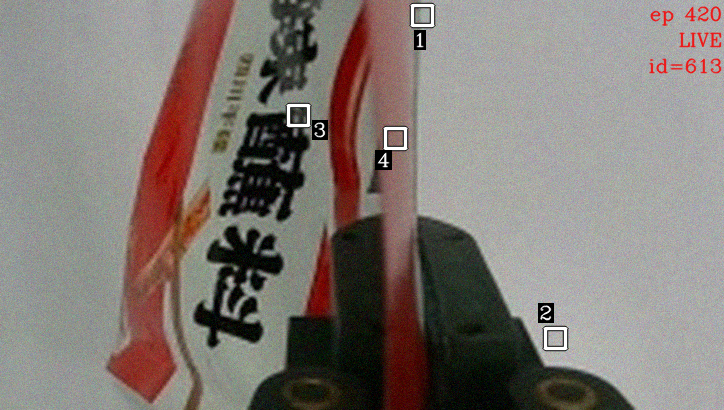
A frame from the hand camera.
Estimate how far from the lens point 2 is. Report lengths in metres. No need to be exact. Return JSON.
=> {"answer_m": 0.24}
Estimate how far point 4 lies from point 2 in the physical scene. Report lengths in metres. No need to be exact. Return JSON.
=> {"answer_m": 0.17}
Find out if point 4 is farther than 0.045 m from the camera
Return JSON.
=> {"answer": true}
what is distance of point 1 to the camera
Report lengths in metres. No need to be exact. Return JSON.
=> {"answer_m": 0.27}
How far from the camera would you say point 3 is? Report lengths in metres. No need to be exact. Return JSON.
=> {"answer_m": 0.14}
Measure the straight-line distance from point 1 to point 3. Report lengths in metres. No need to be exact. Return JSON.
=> {"answer_m": 0.14}
